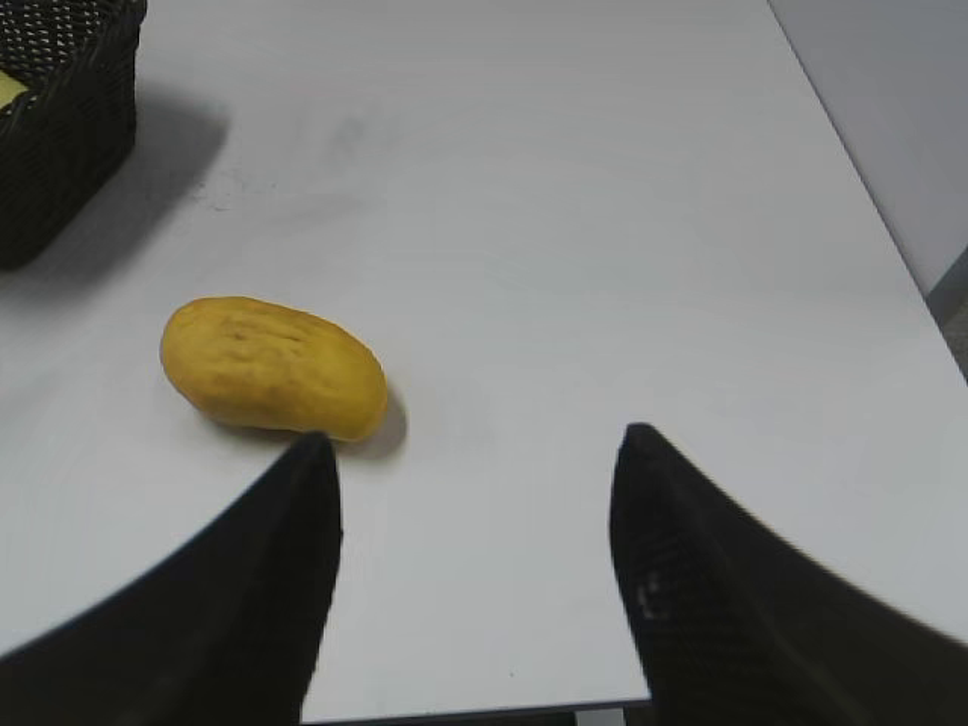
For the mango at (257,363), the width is 5.7 centimetres.
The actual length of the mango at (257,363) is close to 10.5 centimetres.
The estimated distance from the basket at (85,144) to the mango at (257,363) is 19.8 centimetres.
